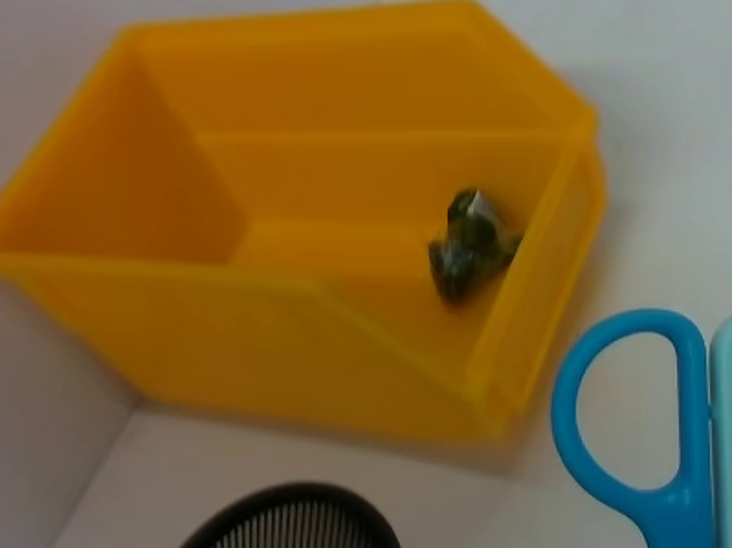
the yellow bin at (224, 217) width (real) = 0.234 metres
